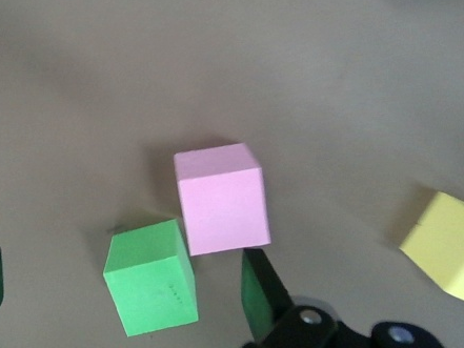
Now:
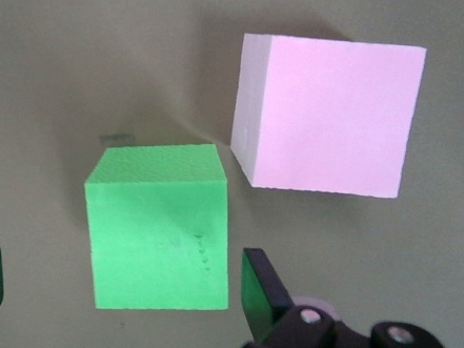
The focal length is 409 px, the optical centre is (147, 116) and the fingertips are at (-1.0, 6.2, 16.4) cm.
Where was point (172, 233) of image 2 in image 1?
[156, 288]
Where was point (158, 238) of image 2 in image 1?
[150, 292]
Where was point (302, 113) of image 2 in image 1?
[206, 213]
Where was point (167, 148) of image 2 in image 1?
[147, 230]
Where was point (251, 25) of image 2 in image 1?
[178, 147]
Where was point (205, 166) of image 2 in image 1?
[167, 244]
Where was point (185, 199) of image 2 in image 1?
[158, 269]
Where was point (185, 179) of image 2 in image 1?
[156, 258]
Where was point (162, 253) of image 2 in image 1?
[154, 300]
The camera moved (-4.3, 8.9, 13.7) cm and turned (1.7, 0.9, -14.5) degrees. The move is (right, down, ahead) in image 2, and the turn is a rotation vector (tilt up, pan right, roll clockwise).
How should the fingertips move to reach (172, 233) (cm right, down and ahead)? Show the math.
Match in image 1: (156, 288)
Lens distortion: small
With the camera's turn undone = (156, 288) rotated by (-1.7, -0.9, 14.5) degrees = (104, 298)
Shift in x = 104 - 172 = -68 px
Pixels from centre = 104 - 147 = -43 px
Depth = (focal length * move right - pixels from centre * move ahead) / shift = (409 * (-4.3) - (-43) * 13.7) / (-68) = (-1758.7 - (-589.1)) / (-68) = -1169.6 / (-68) = 17.2 cm
Right of the camera = (x - centre x) * depth / focal length = (172 - 147) * 17.2 / 409 = 1.1 cm
Down from the camera = (y - centre y) * depth / focal length = (233 - 116) * 17.2 / 409 = 4.9 cm
Offset = (right, down, depth) - fingertips = (1.1, 4.9, 17.2) - (-1.0, 6.2, 16.4) = (2.1, -1.3, 0.8) cm
Between the fingers? maybe
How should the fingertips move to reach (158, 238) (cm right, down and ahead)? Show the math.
Match in image 1: (150, 292)
Lens distortion: small
With the camera's turn undone = (150, 292) rotated by (-1.7, -0.9, 14.5) degrees = (97, 301)
Shift in y = 301 - 238 = 63 px
Pixels from centre = 301 - 116 = 185 px
Depth = (focal length * move down - pixels from centre * move ahead) / shift = (409 * 8.9 - 185 * 13.7) / 63 = (3640.1 - 2534.5) / 63 = 1105.6 / 63 = 17.5 cm
Right of the camera = (x - centre x) * depth / focal length = (158 - 147) * 17.5 / 409 = 0.5 cm
Down from the camera = (y - centre y) * depth / focal length = (238 - 116) * 17.5 / 409 = 5.2 cm
Offset = (right, down, depth) - fingertips = (0.5, 5.2, 17.5) - (-1.0, 6.2, 16.4) = (1.5, -1.0, 1.1) cm
Between the fingers? maybe
